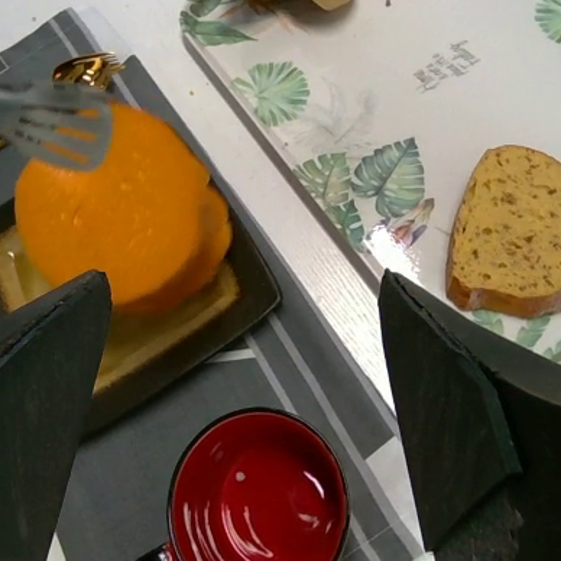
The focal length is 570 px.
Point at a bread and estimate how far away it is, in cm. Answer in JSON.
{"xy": [519, 224], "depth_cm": 37.0}
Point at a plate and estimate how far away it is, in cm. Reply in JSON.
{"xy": [474, 44], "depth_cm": 47.2}
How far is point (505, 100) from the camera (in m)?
0.442
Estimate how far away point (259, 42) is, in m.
0.513
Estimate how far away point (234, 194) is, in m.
0.438
